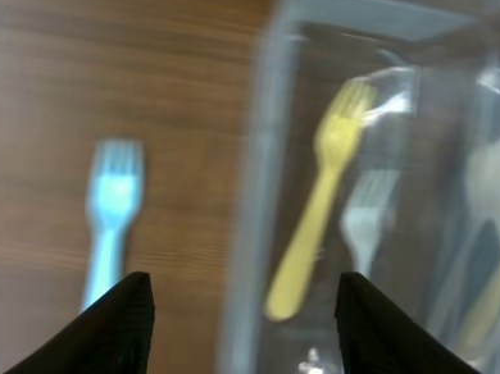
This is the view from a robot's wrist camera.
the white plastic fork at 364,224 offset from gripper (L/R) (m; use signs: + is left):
-0.078
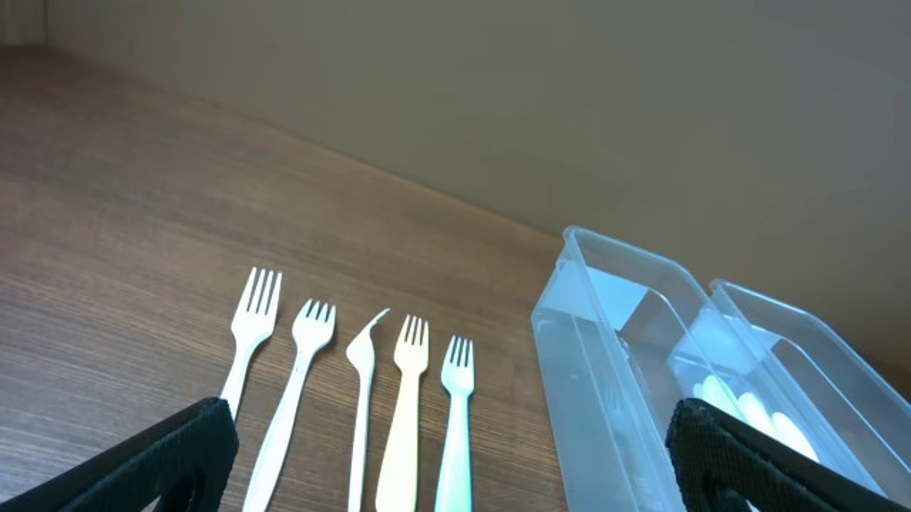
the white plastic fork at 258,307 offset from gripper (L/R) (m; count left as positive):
0.144
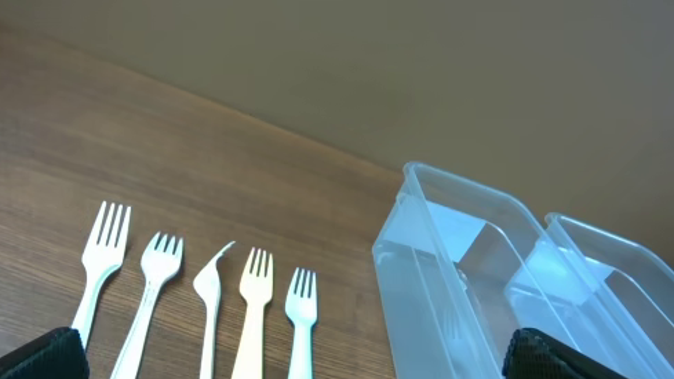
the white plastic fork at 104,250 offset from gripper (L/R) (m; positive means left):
0.142
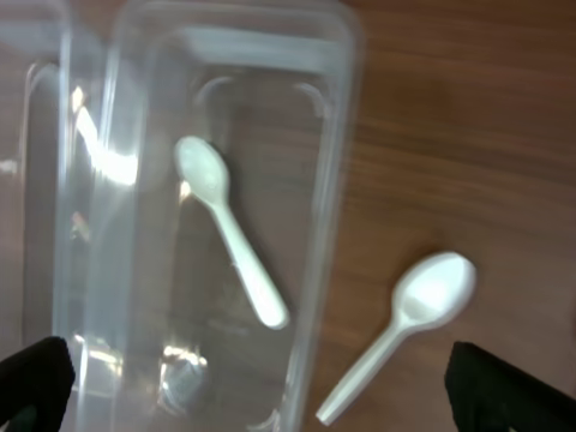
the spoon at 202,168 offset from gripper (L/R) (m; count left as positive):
0.043
